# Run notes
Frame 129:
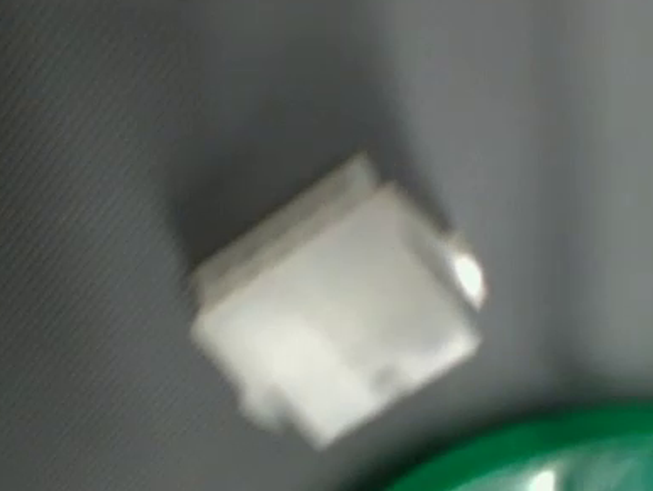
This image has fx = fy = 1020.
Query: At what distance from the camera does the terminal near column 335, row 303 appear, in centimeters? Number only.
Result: 11.9
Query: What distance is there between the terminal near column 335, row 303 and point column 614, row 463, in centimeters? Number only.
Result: 5.2
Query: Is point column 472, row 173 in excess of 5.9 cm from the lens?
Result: Yes.
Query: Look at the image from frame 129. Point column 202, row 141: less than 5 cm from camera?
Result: No.
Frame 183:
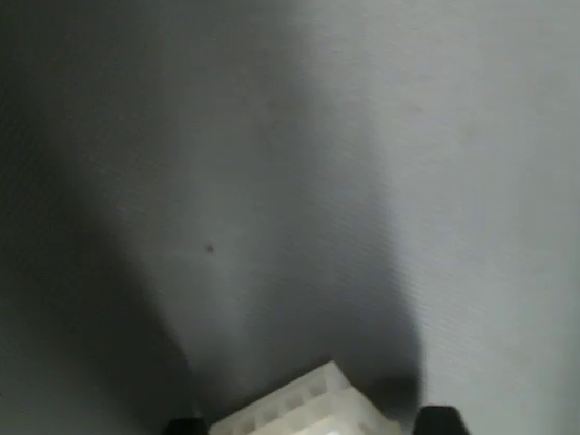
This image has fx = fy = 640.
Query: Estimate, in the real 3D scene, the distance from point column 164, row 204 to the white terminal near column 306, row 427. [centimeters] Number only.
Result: 4.2
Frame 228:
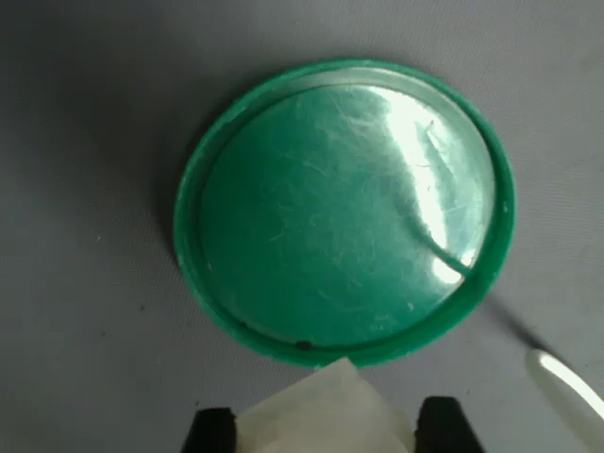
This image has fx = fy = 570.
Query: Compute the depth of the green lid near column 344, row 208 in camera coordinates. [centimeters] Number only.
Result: 15.3
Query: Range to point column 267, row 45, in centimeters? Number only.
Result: 13.7
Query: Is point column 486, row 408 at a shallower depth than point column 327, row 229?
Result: No.
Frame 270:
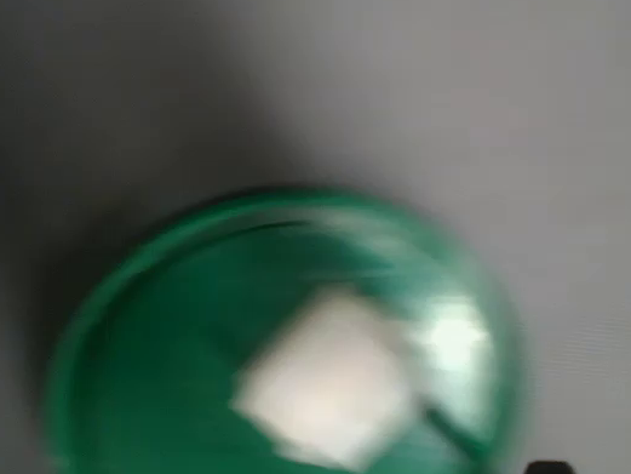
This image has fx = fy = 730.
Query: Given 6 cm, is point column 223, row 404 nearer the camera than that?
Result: No.
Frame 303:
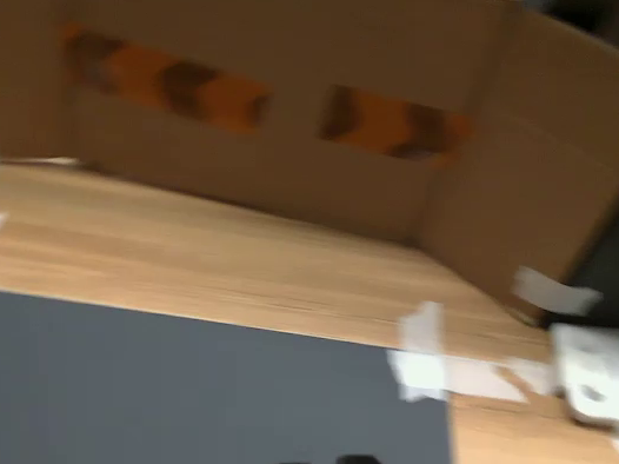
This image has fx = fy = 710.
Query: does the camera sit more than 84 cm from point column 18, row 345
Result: No.
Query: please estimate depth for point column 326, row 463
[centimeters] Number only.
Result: 45.6
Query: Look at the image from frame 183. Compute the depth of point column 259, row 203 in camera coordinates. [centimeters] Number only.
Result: 9.6
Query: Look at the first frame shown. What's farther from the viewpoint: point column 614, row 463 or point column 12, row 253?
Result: point column 614, row 463
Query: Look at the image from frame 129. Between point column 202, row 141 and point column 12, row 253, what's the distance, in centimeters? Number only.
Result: 2.6
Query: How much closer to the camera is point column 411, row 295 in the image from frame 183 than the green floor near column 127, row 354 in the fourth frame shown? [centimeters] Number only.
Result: 4.1
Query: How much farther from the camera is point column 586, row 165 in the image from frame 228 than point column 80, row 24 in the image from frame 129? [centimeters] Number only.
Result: 4.6
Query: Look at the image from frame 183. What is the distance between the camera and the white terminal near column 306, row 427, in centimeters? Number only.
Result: 10.2
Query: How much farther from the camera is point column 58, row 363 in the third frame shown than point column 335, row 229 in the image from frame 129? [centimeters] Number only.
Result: 5.4
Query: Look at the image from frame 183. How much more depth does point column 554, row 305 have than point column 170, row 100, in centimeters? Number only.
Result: 2.2
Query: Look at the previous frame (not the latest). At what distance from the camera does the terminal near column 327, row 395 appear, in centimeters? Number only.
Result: 15.4
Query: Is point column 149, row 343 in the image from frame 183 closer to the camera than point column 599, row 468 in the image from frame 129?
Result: Yes.
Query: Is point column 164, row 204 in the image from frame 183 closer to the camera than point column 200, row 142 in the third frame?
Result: Yes.
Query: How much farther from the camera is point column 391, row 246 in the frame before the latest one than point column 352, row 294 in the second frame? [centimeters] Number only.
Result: 4.0
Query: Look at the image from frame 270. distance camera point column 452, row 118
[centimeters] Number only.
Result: 13.8
